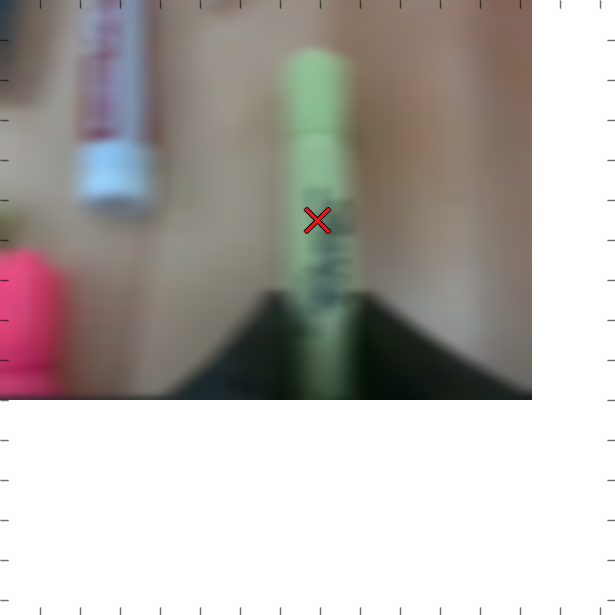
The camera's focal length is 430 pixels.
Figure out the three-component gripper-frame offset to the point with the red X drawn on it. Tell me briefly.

Go 0.002 m to the left, 0.024 m up and 0.004 m back.

